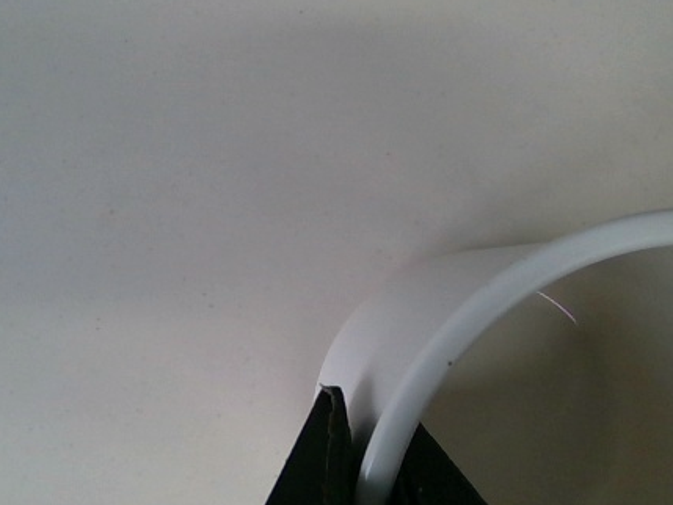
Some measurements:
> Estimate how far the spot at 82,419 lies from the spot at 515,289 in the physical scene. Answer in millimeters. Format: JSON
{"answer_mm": 122}
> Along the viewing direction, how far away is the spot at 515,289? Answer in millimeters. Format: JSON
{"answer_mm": 73}
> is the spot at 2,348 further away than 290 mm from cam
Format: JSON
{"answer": false}
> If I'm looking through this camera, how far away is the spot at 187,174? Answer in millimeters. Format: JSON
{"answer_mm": 161}
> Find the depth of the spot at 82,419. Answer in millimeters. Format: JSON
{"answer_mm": 153}
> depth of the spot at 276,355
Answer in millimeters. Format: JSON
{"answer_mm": 159}
